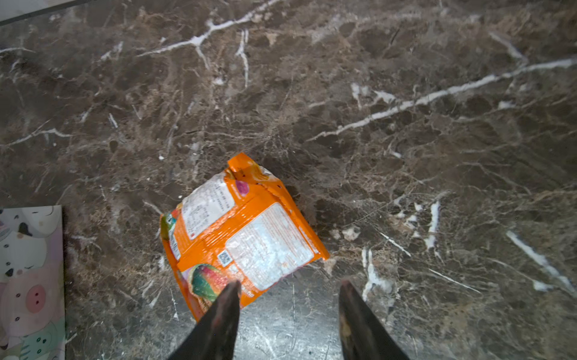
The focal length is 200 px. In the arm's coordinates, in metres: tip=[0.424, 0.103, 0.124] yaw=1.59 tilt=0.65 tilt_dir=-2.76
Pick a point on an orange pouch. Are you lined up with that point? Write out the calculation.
Orange pouch: at (237, 231)
Going straight down, the gripper lands at: (311, 253)
Error right in the picture ≈ -0.067 m
Error up in the picture ≈ 0.017 m
Picture right, in the arm's axes = (cos(yaw), sin(yaw)) = (cos(1.59), sin(1.59)) = (-0.019, 1.000)
Picture up, in the arm's axes = (-sin(yaw), cos(yaw)) = (-1.000, -0.019)
Move = error right × picture right + error up × picture up = -0.067 × (-0.019, 1.000) + 0.017 × (-1.000, -0.019) = (-0.016, -0.067) m
Goal = tip + move = (0.424, 0.103) + (-0.016, -0.067) = (0.408, 0.036) m
Distance to move = √((-0.016)² + (-0.067)²) = 0.069 m
Lined up (within 0.02 m)? 0.069 ≥ 0.02, so no
